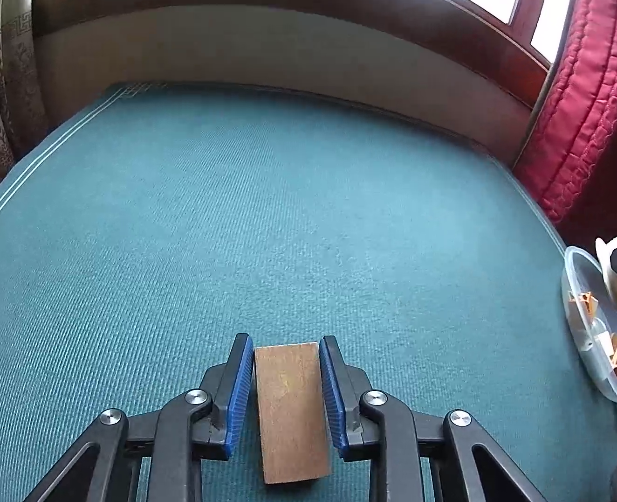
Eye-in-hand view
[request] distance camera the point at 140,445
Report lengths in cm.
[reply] Its depth is about 5.6 cm.
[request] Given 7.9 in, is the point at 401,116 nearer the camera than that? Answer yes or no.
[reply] no
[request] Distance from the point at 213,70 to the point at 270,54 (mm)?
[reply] roughly 103 mm
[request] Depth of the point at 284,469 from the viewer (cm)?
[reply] The camera is 8.7 cm from the point at 284,469.
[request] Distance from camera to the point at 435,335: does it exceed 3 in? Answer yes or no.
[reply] yes
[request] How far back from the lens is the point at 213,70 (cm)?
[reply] I'd say 40.9 cm.
